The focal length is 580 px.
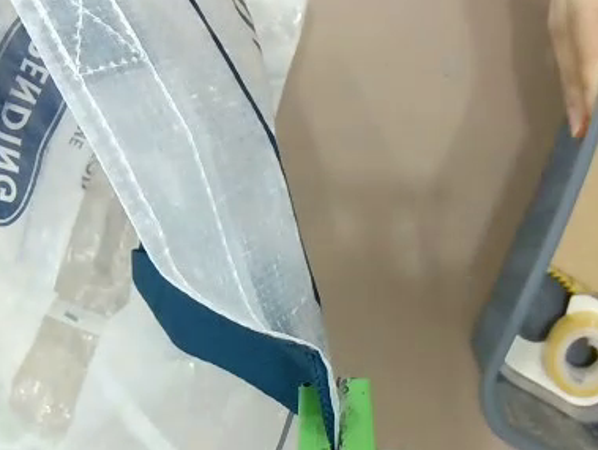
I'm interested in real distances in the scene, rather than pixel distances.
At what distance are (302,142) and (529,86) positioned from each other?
154mm

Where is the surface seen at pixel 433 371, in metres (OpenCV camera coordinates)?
(0.083, 0.087, 0.336)

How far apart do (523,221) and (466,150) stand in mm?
57

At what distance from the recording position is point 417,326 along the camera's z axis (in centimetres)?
34.1

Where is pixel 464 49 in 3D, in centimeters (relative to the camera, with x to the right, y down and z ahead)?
(11.0, -11.6, 36.0)

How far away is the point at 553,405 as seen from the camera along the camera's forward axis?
0.310 m

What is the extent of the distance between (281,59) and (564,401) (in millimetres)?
276

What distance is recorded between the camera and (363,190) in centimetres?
35.8

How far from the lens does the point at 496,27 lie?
0.359m

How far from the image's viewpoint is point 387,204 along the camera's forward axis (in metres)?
0.354

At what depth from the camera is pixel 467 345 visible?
0.335m

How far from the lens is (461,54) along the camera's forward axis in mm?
360

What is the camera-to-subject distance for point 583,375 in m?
0.313

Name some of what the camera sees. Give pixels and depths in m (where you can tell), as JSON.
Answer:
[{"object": "navy strap", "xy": [209, 332]}, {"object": "tape roll", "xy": [586, 354], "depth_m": 0.314}]

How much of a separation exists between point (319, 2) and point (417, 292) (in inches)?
8.12
